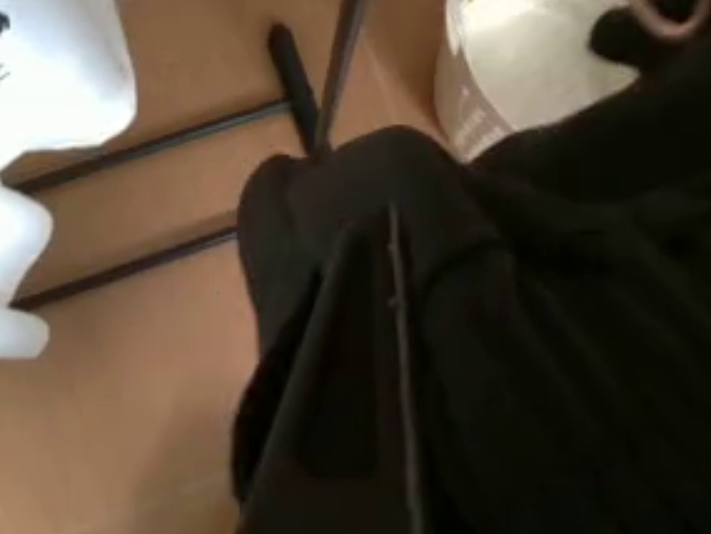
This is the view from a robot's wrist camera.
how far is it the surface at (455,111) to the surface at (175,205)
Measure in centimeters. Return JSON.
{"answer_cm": 44.6}
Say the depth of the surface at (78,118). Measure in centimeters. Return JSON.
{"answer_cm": 81.6}
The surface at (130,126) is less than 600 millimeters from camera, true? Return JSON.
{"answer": false}
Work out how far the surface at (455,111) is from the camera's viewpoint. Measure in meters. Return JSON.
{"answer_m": 1.154}
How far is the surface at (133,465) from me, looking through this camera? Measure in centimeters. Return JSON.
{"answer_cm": 120.7}
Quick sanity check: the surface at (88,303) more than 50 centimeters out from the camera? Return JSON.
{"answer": true}
